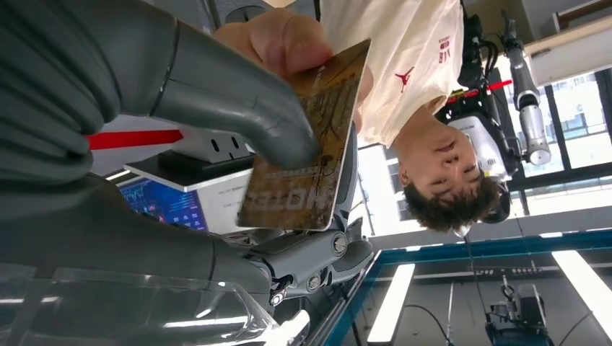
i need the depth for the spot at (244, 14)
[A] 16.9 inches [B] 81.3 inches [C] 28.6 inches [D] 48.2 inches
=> B
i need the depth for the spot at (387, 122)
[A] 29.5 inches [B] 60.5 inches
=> A
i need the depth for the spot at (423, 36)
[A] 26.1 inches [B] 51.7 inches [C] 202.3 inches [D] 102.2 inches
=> A
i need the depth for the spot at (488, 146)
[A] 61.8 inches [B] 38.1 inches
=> A
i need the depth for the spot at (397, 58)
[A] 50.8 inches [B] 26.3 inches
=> B
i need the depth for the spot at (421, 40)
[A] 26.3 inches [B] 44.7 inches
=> A
